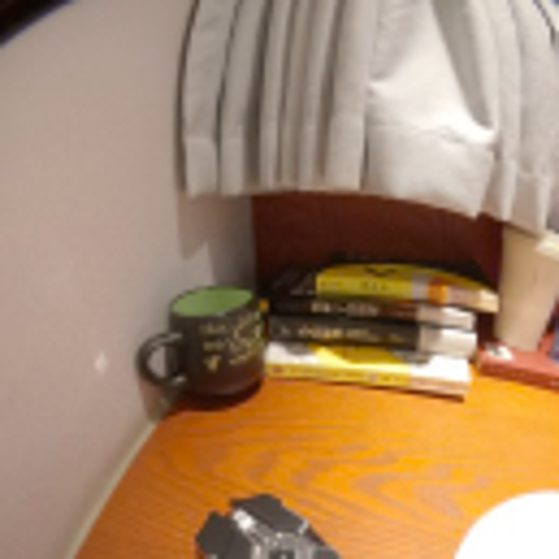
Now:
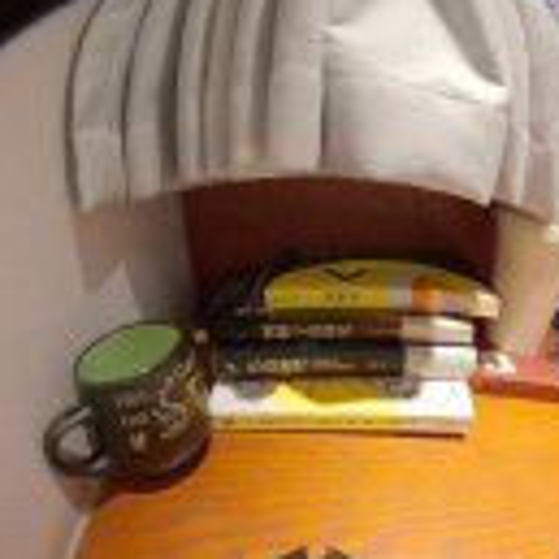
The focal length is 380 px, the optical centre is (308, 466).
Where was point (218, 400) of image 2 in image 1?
[272, 354]
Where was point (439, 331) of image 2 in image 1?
[447, 317]
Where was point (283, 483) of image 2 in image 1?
[316, 413]
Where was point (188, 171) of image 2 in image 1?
[267, 180]
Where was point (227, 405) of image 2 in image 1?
[278, 357]
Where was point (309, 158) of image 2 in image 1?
[353, 180]
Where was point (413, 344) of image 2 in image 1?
[426, 325]
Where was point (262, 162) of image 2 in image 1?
[321, 181]
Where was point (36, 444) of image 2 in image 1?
[131, 354]
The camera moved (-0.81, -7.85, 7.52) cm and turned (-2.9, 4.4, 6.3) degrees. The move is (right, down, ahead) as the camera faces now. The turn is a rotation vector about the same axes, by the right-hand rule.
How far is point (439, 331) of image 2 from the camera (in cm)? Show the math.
Match in image 1: (447, 317)
Lens distortion: too large to triangulate
Depth ≈ 28.6 cm
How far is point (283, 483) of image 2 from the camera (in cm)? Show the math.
Match in image 1: (316, 413)
Lens distortion: small
Corrected for the turn = (316, 413) rotated by (2.9, -4.4, -6.3) degrees = (280, 394)
Shift in y = 394 - 483 = -89 px
Pixels from centre = 394 - 466 = -72 px
Depth = (focal length · move down - pixels from centre · move ahead) / shift = (380 · (-7.85) - (-72) · 7.52) / (-89) = (-2983 - (-541.44)) / (-89) = -2441.56 / (-89) = 27.4 cm
